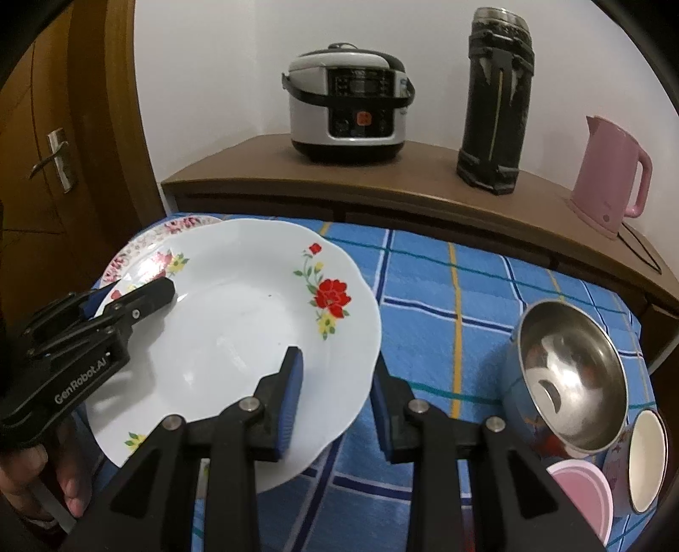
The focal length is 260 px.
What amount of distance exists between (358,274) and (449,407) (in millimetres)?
119

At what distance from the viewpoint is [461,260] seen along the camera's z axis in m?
0.278

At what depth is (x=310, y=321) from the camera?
145 millimetres

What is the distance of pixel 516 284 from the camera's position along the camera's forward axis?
250mm

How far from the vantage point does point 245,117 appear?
59.2cm

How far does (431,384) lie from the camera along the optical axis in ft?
0.569

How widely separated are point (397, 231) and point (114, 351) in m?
0.318

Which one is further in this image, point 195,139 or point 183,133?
point 195,139

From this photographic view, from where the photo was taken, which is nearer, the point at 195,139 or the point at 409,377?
the point at 409,377

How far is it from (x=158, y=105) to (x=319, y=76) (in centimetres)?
32.3

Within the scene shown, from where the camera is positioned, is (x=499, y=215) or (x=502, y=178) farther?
(x=502, y=178)

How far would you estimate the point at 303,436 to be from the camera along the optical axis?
0.089m

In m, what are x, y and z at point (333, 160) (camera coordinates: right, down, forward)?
(0.002, -0.216, 0.397)

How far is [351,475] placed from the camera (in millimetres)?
128

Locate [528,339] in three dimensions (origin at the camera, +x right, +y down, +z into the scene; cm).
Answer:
(15.0, 3.8, 15.3)

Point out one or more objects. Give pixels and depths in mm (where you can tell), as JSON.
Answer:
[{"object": "steel bowl", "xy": [573, 374]}, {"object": "blue checked tablecloth", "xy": [446, 297], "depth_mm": 236}, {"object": "white-lined cup", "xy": [645, 459]}, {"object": "blue cup", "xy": [522, 416], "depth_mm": 109}, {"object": "pink bowl", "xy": [582, 497]}]

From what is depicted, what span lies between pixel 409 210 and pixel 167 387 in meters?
0.330

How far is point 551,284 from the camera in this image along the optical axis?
24.9 centimetres
